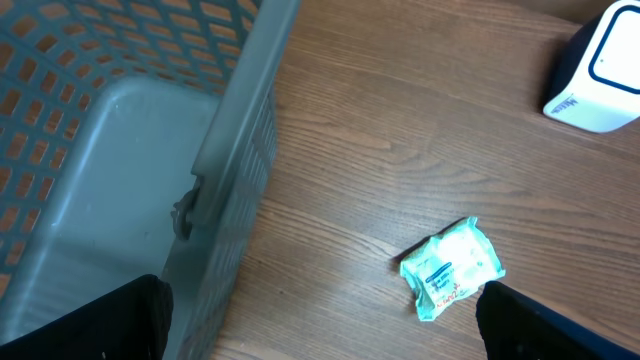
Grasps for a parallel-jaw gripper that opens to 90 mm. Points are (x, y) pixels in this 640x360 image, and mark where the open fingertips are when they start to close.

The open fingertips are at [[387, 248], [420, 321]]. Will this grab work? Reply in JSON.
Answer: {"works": false, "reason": "off_balance"}

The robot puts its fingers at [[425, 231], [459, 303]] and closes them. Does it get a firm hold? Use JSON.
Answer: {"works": true}

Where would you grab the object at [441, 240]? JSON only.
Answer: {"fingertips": [[425, 232], [465, 300]]}

